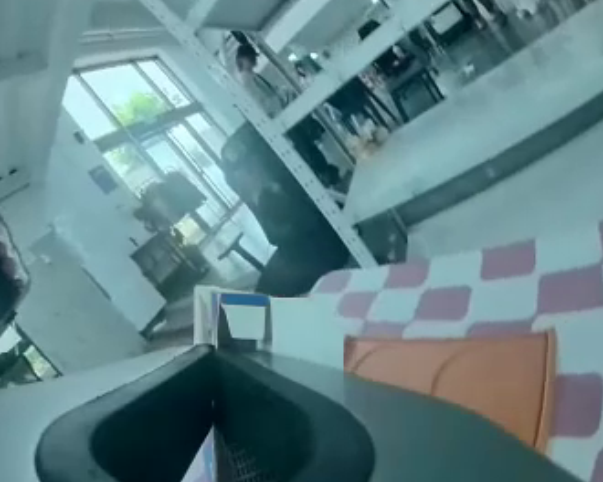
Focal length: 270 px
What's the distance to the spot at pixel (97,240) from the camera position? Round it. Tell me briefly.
Depth: 3.0 meters.
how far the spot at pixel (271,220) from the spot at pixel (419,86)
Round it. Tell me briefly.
About 2.1 meters, straight-line.
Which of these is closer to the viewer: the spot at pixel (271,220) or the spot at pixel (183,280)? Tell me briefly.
It's the spot at pixel (271,220).
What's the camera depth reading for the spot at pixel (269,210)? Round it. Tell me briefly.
Approximately 1.6 meters.
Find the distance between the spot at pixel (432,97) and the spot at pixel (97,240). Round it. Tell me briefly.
~4.2 meters
